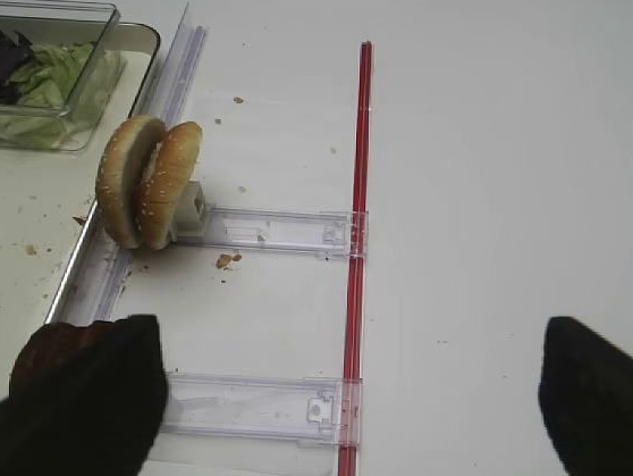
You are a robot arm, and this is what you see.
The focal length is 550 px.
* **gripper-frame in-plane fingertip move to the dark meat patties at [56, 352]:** 0.151 m to the left; 0.101 m down.
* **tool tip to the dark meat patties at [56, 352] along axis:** 0.140 m.
